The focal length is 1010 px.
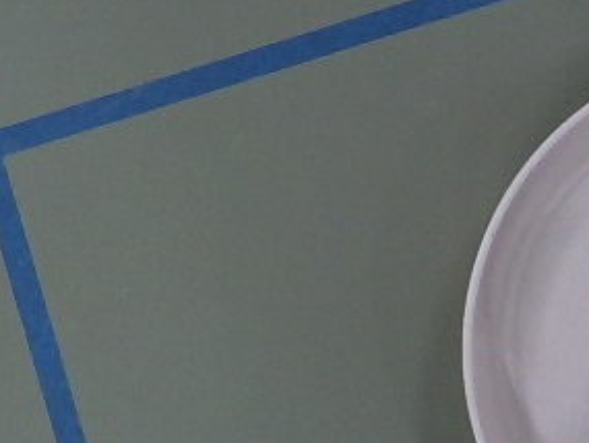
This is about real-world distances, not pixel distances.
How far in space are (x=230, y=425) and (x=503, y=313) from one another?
4.03 inches

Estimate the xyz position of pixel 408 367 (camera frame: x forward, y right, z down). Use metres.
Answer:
(0.352, 0.040, 0.051)

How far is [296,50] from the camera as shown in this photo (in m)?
0.359

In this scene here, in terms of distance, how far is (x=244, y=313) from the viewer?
36.0cm

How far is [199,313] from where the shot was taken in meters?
0.362

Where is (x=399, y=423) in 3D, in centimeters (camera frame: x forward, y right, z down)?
(35.2, 3.7, 7.0)

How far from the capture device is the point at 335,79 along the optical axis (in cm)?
35.7

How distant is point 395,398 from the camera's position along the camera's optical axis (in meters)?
0.352

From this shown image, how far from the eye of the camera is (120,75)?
1.206 ft

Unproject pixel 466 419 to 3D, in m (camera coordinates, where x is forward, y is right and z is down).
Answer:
(0.348, 0.059, 0.068)

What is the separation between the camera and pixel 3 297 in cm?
37.2

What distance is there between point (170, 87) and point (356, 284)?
0.314 ft

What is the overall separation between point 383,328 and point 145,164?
0.333 ft

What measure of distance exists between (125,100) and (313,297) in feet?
0.316

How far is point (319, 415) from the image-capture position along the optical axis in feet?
1.167

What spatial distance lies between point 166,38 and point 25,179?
0.070 meters

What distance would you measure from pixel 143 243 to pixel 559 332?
0.148 metres

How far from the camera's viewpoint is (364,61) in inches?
13.99
